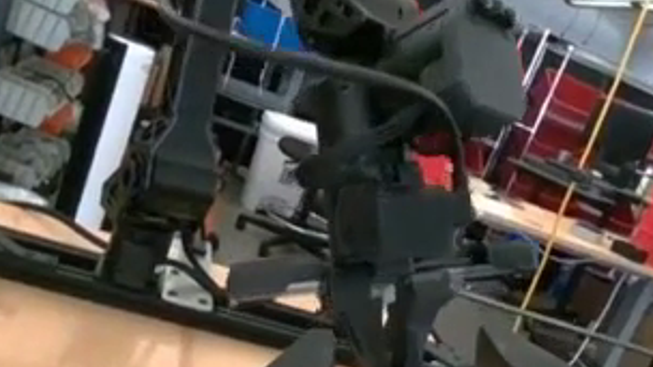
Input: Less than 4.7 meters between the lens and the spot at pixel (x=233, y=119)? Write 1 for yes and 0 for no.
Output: 1
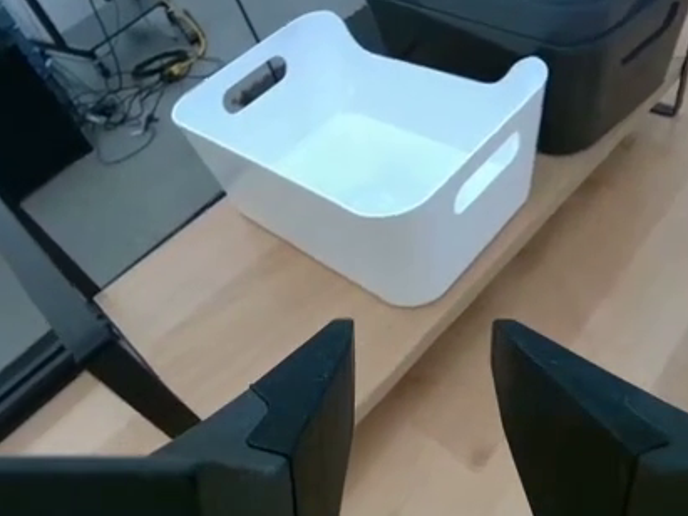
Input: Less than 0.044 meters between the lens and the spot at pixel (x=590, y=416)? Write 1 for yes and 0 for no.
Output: 0
